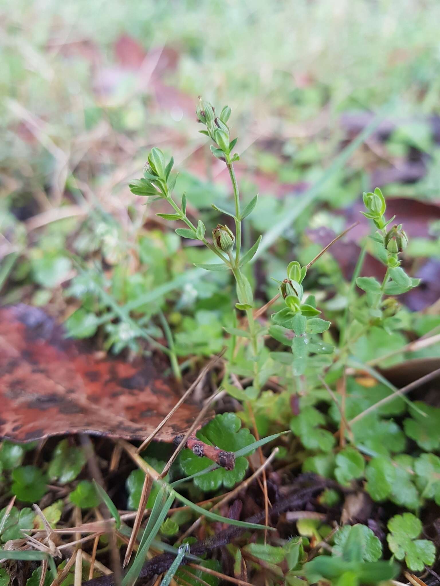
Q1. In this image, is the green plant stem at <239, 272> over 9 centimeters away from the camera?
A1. yes

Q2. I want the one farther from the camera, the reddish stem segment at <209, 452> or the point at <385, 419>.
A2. the point at <385, 419>

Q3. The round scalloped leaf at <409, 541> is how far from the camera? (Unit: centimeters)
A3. roughly 12.5 centimeters

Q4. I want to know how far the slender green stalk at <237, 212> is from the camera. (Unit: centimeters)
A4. roughly 11.5 centimeters

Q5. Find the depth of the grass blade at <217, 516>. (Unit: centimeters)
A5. roughly 11.5 centimeters

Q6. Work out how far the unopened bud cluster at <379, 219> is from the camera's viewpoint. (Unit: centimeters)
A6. roughly 12.2 centimeters

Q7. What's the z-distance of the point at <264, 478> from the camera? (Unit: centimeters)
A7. roughly 13.6 centimeters

